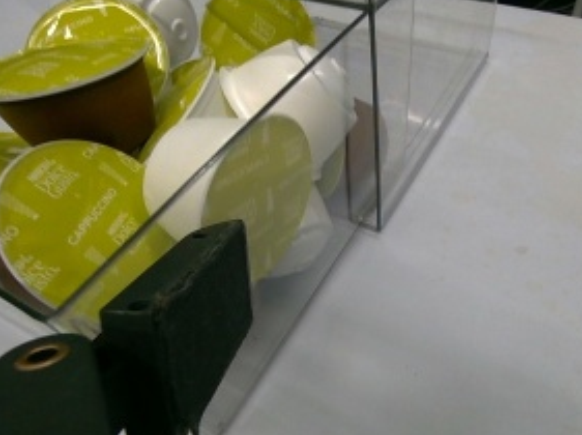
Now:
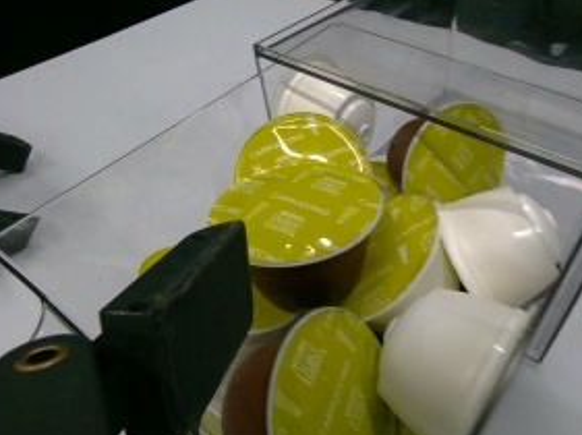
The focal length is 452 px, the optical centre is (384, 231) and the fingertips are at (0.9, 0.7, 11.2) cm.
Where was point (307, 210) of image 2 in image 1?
[65, 59]
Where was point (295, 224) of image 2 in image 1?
[48, 69]
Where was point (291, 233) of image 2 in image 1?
[41, 75]
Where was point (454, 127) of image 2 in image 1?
out of view
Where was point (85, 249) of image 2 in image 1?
out of view
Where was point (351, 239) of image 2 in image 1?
[101, 73]
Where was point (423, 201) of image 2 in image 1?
[207, 61]
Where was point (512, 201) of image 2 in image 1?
[288, 47]
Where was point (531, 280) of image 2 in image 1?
[320, 122]
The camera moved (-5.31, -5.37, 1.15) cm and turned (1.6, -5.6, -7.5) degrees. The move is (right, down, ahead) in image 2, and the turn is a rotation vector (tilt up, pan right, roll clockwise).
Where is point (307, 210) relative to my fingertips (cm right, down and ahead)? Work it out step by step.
In image 1: (65, 59)
Lens distortion: small
With the camera's turn undone = (65, 59) rotated by (-1.6, 5.6, 7.5) degrees = (152, 48)
Disparity in y = 48 − 210 = -162 px
Pixels from centre = 48 − 231 = -183 px
Depth = (focal length × move down − pixels from centre × move ahead) / disparity = (452 × (-5.37) − (-183) × 1.15) / (-162) = (-2427.24 − (-210.45)) / (-162) = -2216.79 / (-162) = 13.7 cm
Right of the camera = (x − centre x) × depth / focal length = (307 − 384) × 13.7 / 452 = -2.3 cm
Down from the camera = (y − centre y) × depth / focal length = (210 − 231) × 13.7 / 452 = -0.6 cm
Offset = (right, down, depth) − fingertips = (-2.3, -0.6, 13.7) − (0.9, 0.7, 11.2) = (-3.2, -1.3, 2.5) cm
Would closing now pinch that exact spot? no
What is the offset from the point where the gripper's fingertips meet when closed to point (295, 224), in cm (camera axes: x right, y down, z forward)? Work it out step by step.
In image 1: (48, 69)
Lens distortion: small
With the camera's turn undone = (48, 69) rotated by (-1.6, 5.6, 7.5) degrees = (136, 56)
Disparity in y = 56 − 224 = -168 px
Pixels from centre = 56 − 231 = -175 px
Depth = (focal length × move down − pixels from centre × move ahead) / disparity = (452 × (-5.37) − (-175) × 1.15) / (-168) = (-2427.24 − (-201.25)) / (-168) = -2225.99 / (-168) = 13.2 cm
Right of the camera = (x − centre x) × depth / focal length = (295 − 384) × 13.2 / 452 = -2.6 cm
Down from the camera = (y − centre y) × depth / focal length = (224 − 231) × 13.2 / 452 = -0.2 cm
Offset = (right, down, depth) − fingertips = (-2.6, -0.2, 13.2) − (0.9, 0.7, 11.2) = (-3.5, -0.9, 2.0) cm
Would closing now pinch that exact spot? no
